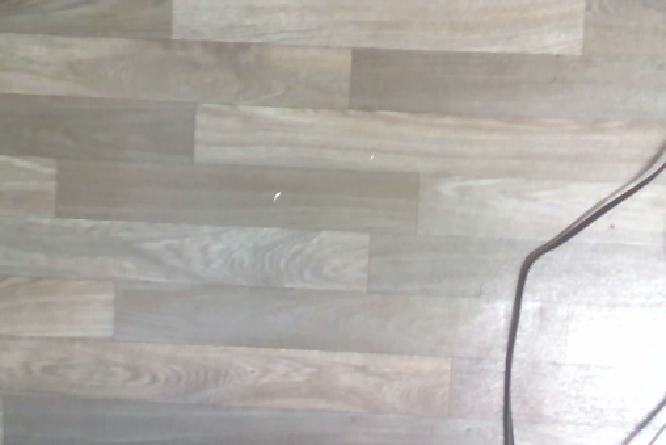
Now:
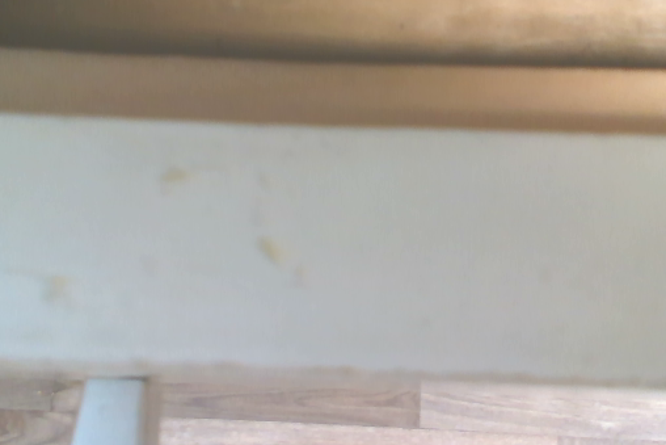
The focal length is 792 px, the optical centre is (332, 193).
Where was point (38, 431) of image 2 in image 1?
out of view
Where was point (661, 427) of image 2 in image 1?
out of view
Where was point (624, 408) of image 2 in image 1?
out of view
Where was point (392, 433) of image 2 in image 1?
out of view
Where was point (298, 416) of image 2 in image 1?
out of view
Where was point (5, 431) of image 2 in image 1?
out of view
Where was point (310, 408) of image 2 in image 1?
out of view
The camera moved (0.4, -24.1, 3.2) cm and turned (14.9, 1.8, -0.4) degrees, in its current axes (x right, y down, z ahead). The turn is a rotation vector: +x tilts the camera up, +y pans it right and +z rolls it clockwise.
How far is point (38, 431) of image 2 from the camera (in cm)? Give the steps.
Match in image 1: out of view, so can't triangulate
Depth by eye ≈ 84.4 cm
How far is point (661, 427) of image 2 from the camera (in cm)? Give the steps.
Match in image 1: out of view, so can't triangulate
Depth by eye ≈ 85.1 cm
